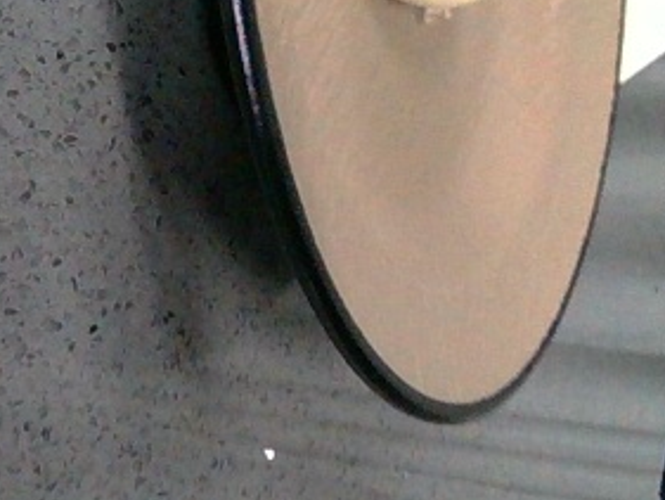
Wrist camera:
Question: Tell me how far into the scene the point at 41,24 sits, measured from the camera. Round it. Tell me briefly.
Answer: The depth is 16 cm.

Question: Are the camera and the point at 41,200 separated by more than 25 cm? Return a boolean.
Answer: False

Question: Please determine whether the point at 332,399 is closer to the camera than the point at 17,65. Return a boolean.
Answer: False

